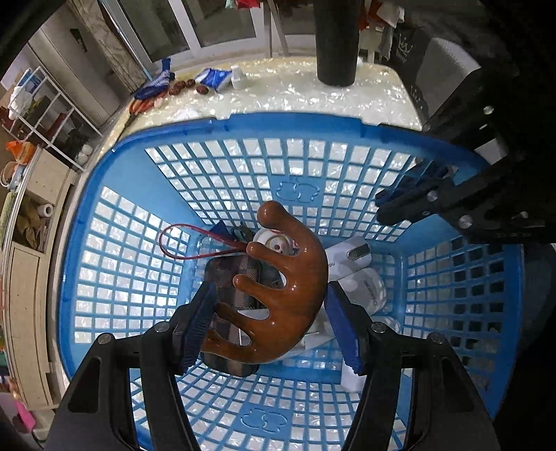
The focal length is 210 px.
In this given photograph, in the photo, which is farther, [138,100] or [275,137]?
[138,100]

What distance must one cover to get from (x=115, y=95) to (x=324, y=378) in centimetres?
193.6

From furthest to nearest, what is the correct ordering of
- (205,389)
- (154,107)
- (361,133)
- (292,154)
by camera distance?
(154,107)
(205,389)
(292,154)
(361,133)

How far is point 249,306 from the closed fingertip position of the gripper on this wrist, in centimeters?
4.2

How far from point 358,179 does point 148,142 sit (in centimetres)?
11.6

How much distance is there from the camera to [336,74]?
25.0 cm

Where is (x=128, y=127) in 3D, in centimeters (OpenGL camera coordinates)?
(-27.9, 20.1, -30.7)

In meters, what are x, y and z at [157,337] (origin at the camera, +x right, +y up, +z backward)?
(-0.043, -0.039, -0.063)

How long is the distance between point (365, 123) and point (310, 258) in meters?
0.070

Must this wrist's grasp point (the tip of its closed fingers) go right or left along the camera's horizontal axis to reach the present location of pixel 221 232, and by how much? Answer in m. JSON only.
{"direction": "left", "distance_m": 0.047}

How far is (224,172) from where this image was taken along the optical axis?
0.121m

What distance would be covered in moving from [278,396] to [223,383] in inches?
1.80

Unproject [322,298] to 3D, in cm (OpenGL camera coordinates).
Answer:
(2.6, -3.5, -10.6)

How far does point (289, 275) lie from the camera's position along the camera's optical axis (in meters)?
0.108

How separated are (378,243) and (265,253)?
0.123m

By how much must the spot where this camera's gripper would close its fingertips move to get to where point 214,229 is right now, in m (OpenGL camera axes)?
(-0.053, 0.037, -0.058)

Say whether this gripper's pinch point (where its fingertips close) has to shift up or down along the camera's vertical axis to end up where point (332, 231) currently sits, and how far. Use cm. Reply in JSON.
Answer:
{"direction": "up", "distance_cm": 3.5}

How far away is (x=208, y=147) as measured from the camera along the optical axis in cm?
9.9

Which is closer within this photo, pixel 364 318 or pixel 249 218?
pixel 364 318

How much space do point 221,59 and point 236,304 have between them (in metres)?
1.691

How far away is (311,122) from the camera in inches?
3.04

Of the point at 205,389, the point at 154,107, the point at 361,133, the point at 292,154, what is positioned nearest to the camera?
the point at 361,133

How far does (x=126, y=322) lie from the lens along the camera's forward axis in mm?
123

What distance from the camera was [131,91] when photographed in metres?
1.122

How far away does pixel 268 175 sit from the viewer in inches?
4.70

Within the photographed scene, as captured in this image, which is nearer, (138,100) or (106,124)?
(138,100)

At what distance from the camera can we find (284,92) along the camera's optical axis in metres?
0.272
